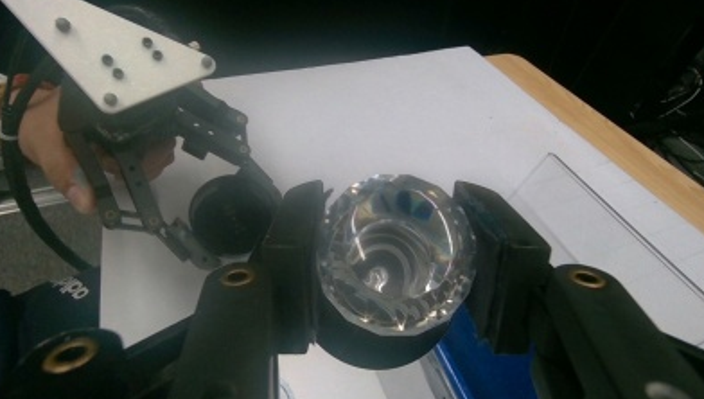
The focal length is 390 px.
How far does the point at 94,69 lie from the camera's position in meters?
0.180

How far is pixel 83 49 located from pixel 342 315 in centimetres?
17.8

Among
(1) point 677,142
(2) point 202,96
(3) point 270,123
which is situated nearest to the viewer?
(2) point 202,96

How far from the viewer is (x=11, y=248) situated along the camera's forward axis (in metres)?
1.038

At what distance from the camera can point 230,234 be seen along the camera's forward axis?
9.73 inches

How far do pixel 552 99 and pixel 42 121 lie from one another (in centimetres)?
55.6

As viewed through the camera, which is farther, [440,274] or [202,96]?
[202,96]

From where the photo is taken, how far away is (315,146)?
15.77 inches

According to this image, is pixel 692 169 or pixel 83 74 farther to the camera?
pixel 692 169

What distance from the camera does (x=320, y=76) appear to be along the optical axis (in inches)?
19.47

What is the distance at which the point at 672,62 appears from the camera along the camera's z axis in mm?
1457

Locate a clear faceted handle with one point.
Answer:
[394, 248]

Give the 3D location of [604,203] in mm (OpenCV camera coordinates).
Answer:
(159, 3, 242)

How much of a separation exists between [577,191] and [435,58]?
1.169 feet

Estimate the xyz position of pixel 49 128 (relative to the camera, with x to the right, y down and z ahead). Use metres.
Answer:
(-0.183, -0.043, 0.236)

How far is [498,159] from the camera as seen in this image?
410mm

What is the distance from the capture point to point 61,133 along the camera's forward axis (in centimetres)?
23.1

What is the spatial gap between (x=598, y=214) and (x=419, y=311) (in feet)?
0.711
